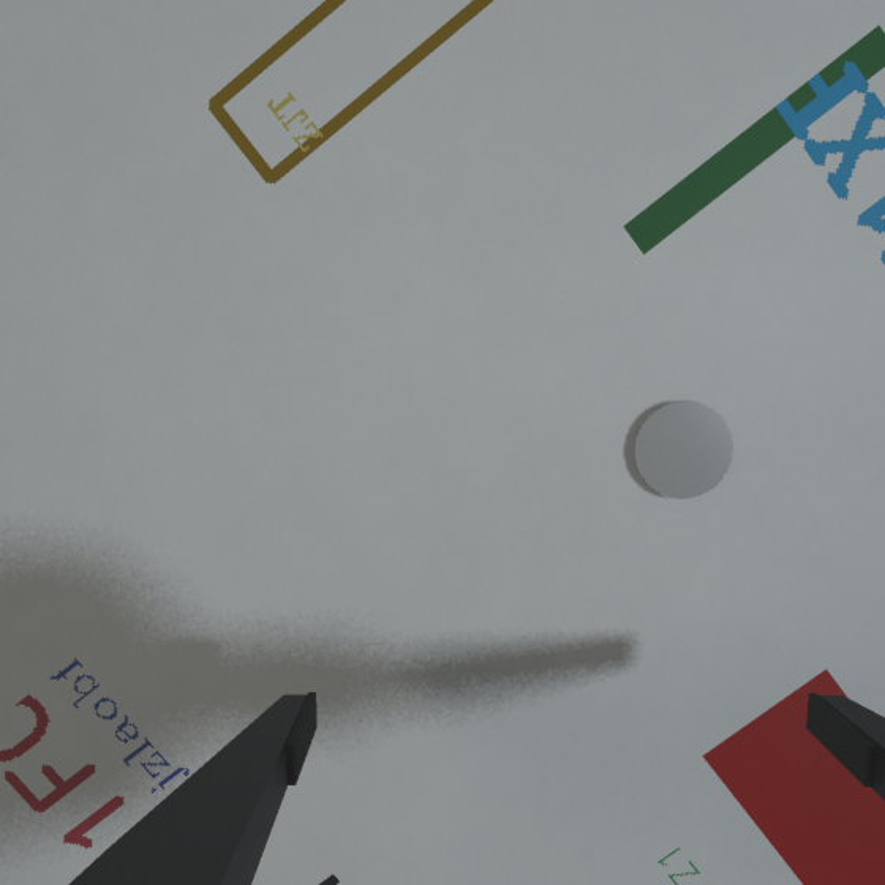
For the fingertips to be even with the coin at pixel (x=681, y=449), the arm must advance 0.028 metres.
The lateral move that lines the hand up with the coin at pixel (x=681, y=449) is 0.030 metres to the right.
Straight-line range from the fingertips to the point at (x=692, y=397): 0.070 metres.
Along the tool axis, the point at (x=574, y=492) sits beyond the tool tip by 0.030 metres.
